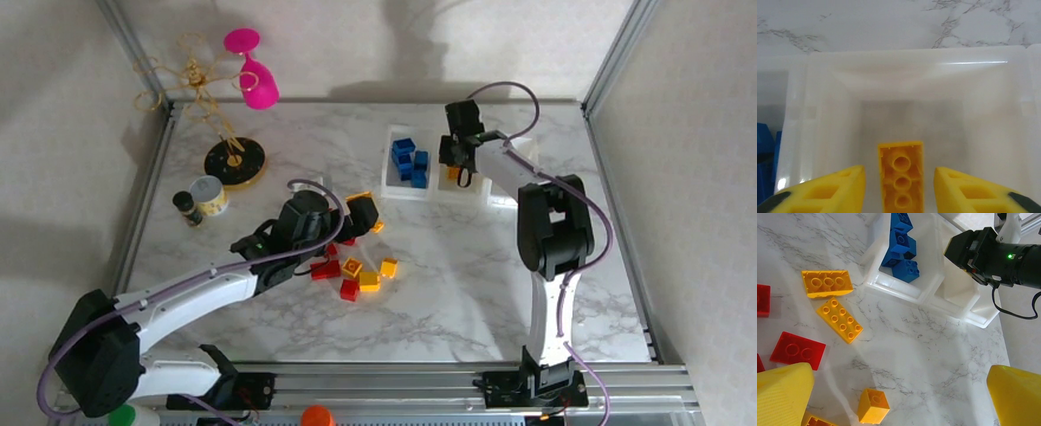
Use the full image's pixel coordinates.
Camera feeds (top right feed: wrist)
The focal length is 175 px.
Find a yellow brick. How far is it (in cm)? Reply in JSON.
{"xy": [901, 195], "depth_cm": 10.4}
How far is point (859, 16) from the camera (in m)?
0.194
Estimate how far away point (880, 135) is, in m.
0.165
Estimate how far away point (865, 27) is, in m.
0.190
